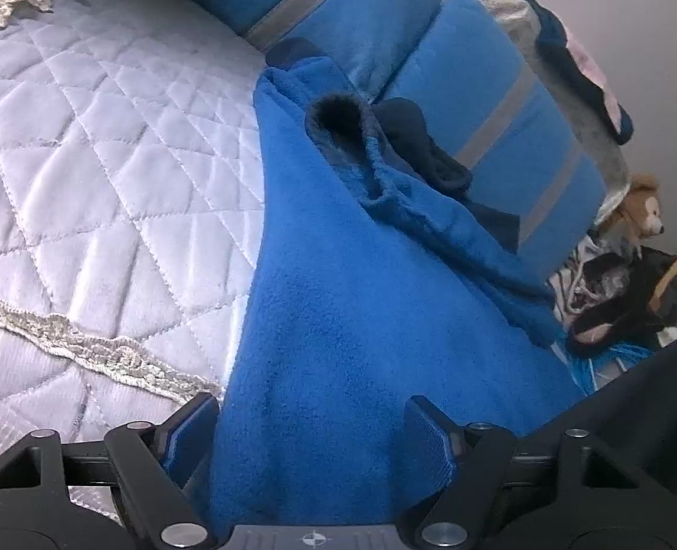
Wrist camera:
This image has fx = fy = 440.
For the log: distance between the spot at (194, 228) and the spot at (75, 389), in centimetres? My estimate is 9.1 centimeters.
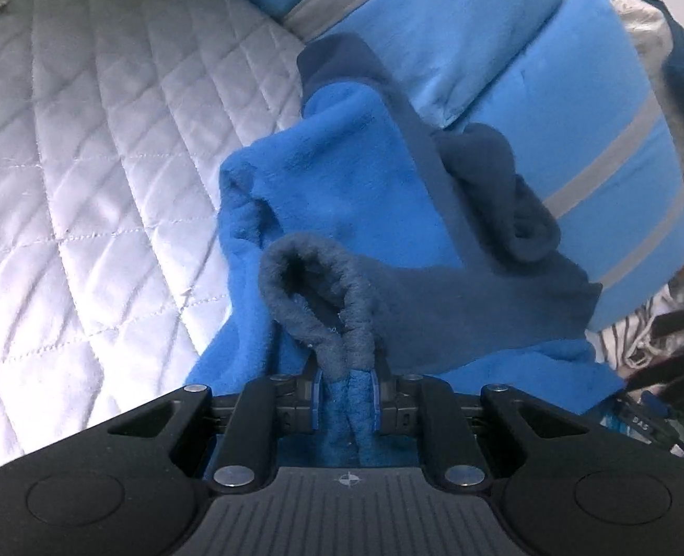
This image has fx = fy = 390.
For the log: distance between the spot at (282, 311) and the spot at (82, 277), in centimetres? My estimate is 9.0 centimeters.
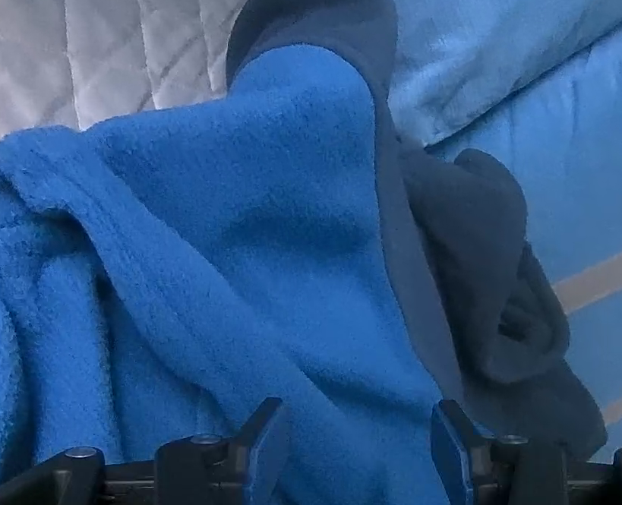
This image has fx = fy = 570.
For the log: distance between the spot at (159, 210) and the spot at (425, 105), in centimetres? My estimate is 23.8 centimeters.
